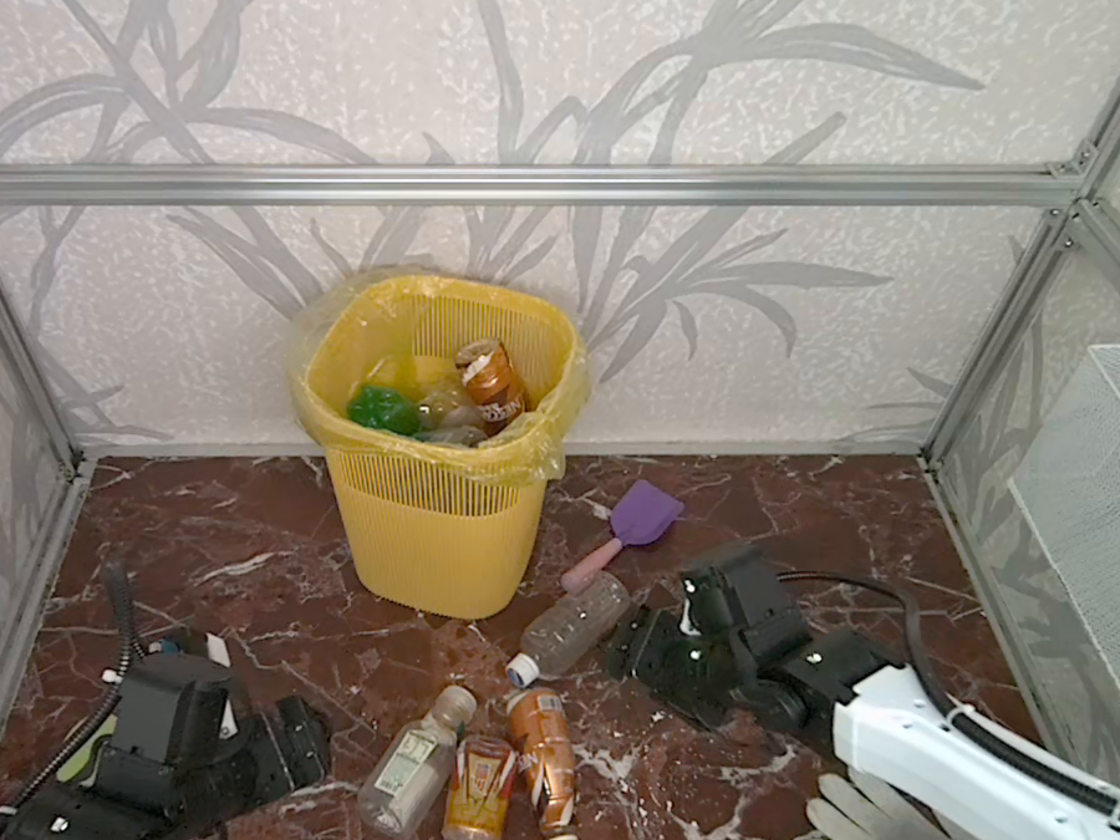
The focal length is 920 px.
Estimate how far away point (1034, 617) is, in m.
1.10
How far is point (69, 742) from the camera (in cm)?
56.6
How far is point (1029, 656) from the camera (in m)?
1.10
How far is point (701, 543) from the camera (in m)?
1.15
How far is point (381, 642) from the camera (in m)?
1.05
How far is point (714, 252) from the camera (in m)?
1.07
